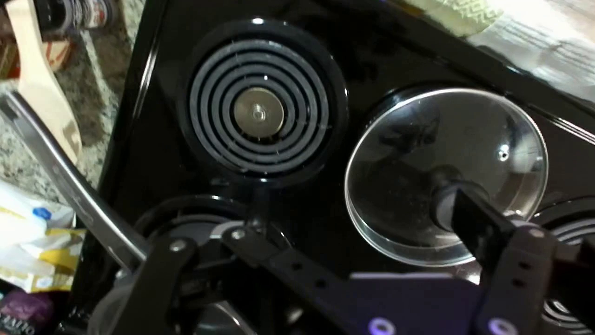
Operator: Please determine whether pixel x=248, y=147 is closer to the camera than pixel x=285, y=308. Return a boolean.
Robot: False
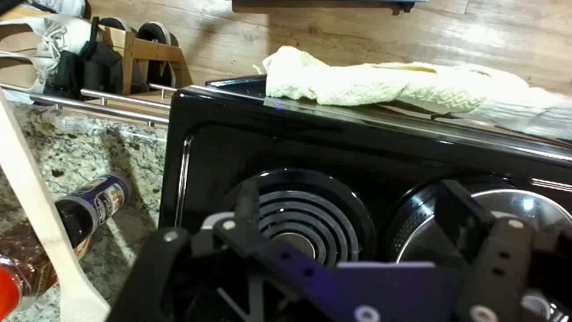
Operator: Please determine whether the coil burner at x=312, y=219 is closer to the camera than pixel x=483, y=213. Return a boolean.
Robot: False
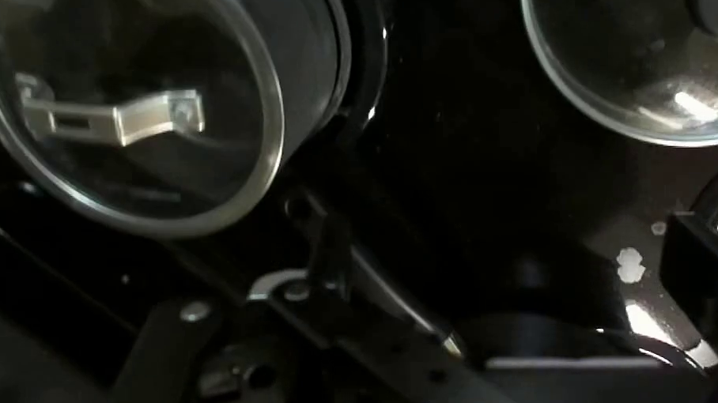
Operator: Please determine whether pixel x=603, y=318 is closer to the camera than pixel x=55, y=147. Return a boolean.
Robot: False
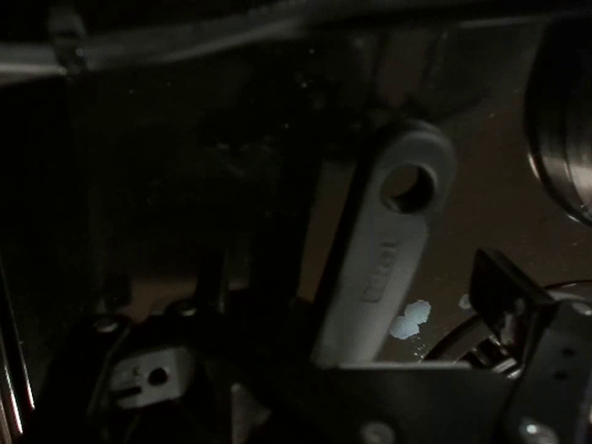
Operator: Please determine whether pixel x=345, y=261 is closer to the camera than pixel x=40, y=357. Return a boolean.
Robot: True
